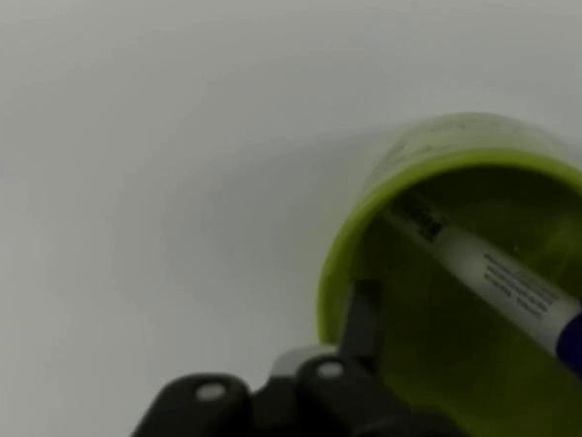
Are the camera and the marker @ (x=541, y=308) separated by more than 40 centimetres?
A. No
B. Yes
A.
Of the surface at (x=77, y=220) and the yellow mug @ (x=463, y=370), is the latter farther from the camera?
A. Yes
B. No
B.
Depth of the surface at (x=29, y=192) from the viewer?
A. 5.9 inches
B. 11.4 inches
B.
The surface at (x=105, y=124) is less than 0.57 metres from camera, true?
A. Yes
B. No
A.
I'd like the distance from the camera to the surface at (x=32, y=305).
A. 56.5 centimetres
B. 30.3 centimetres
B.
